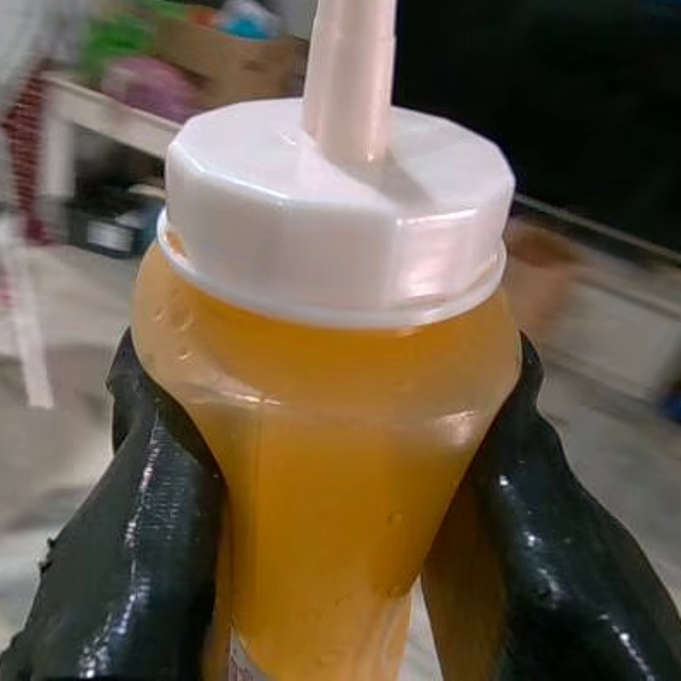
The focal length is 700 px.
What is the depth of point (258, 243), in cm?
5.8
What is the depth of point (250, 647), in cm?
8.8
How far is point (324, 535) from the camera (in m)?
0.071
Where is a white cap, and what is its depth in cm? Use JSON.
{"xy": [337, 208], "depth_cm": 5.6}
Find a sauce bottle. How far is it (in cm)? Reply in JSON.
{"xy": [322, 315], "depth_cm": 6.0}
